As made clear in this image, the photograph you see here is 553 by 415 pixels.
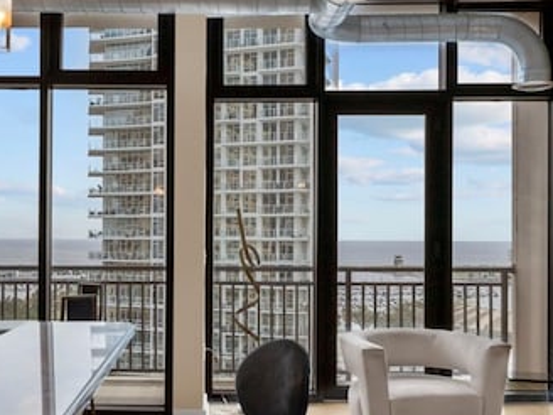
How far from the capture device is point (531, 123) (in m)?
6.67

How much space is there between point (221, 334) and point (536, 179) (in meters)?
2.79

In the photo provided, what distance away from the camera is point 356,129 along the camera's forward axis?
644 cm

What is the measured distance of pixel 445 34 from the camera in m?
5.98

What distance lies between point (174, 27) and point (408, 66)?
74.1 inches

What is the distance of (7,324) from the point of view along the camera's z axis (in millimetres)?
4626

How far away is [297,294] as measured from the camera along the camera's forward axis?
21.6 ft

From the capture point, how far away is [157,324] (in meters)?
6.09

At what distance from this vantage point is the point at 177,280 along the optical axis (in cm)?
576

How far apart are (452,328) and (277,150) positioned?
200 centimetres

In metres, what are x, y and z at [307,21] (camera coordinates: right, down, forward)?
(0.22, -1.40, 6.16)

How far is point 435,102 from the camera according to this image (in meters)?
6.46

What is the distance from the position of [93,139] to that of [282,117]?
1.52m

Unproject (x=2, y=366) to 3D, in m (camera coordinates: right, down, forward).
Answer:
(-0.65, 0.38, 1.83)

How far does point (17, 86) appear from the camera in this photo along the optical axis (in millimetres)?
5832

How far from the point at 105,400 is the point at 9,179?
1809mm

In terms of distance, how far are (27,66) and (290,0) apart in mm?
2042

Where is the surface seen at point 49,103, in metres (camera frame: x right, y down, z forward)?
(-1.69, -0.78, 5.84)

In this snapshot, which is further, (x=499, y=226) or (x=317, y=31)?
(x=499, y=226)
